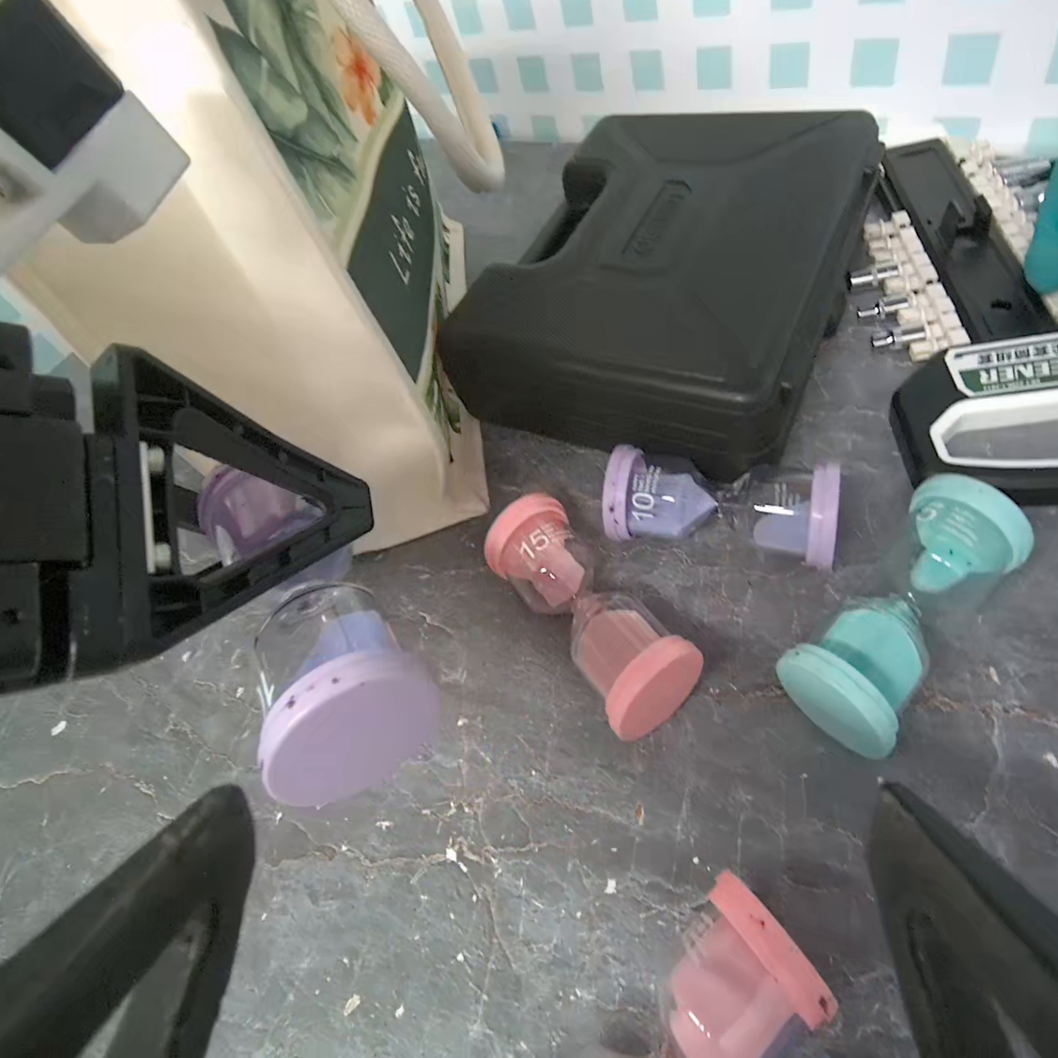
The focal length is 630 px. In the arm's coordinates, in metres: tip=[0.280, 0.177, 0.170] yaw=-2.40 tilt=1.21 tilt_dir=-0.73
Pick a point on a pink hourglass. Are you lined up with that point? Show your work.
Pink hourglass: pixel (747, 974)
Going straight down, the gripper lands at: (671, 963)
Gap right in the image ≈ 0.022 m
Gap up in the image ≈ -0.004 m
Image right, in the arm's axes = (cos(yaw), sin(yaw)) = (cos(-2.40), sin(-2.40)) = (-0.737, -0.675)
Image up, in the arm's axes = (-sin(yaw), cos(yaw)) = (0.675, -0.737)
Move = gap right × image right + gap up × image up = 0.022 × (-0.737, -0.675) + (-0.004) × (0.675, -0.737) = (-0.019, -0.012) m
Target = tip + move = (0.280, 0.177) + (-0.019, -0.012) = (0.261, 0.165) m
Length of the move = √((-0.019)² + (-0.012)²) = 0.022 m
Lined up (within 0.02 m)? 0.022 ≥ 0.02, so no
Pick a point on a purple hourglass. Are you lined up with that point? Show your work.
Purple hourglass: pixel (349, 732)
Going straight down, the gripper lands at: (671, 963)
Gap right in the image ≈ -0.062 m
Gap up in the image ≈ 0.032 m
Image right, in the arm's axes = (cos(yaw), sin(yaw)) = (cos(-2.40), sin(-2.40)) = (-0.737, -0.675)
Image up, in the arm's axes = (-sin(yaw), cos(yaw)) = (0.675, -0.737)
Move = gap right × image right + gap up × image up = -0.062 × (-0.737, -0.675) + 0.032 × (0.675, -0.737) = (0.067, 0.018) m
Target = tip + move = (0.280, 0.177) + (0.067, 0.018) = (0.347, 0.195) m
Length of the move = √(0.067² + 0.018²) = 0.069 m
Lined up (within 0.02 m)? 0.069 ≥ 0.02, so no
